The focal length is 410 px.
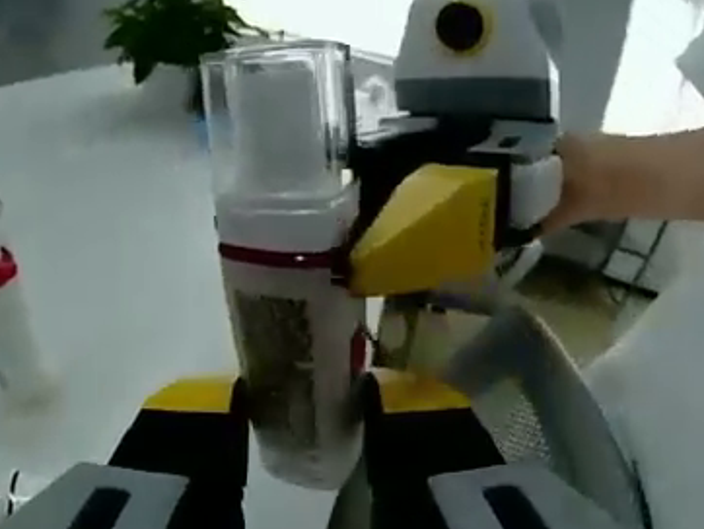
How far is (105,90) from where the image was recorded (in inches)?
36.58

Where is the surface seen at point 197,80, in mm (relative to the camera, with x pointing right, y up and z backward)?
(-370, 441, -874)

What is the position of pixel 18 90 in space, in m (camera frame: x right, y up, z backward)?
(-0.926, 0.455, -0.790)

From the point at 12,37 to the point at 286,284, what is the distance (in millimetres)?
3458

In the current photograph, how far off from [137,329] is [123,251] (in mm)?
129

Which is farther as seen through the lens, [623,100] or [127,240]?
[623,100]

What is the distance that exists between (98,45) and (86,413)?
8.873 ft

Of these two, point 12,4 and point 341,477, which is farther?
point 12,4

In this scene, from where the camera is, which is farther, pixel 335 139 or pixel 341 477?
pixel 341 477

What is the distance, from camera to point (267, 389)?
0.312 ft

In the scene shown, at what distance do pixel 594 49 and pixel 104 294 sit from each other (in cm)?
245.3

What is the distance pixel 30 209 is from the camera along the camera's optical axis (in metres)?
0.422

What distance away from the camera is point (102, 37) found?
1975mm

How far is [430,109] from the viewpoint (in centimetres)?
18.5

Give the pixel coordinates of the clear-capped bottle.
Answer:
(282, 273)

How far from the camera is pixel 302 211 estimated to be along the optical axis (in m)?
0.074

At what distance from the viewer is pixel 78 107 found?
2.519ft

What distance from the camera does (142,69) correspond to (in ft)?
2.406
